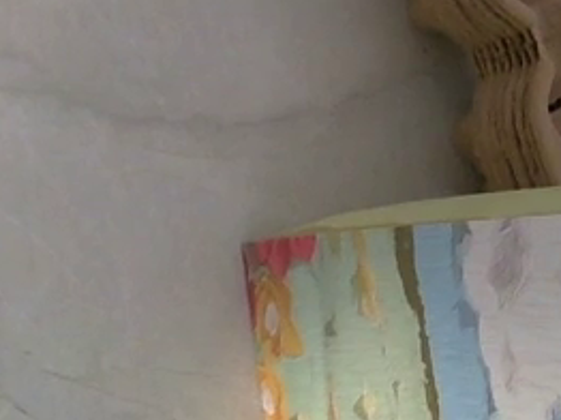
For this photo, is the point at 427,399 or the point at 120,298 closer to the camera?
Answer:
The point at 427,399
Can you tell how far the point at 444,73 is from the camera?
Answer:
43.6 cm
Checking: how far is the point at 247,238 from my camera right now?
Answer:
37.3 cm
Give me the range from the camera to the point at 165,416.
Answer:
34.9 cm
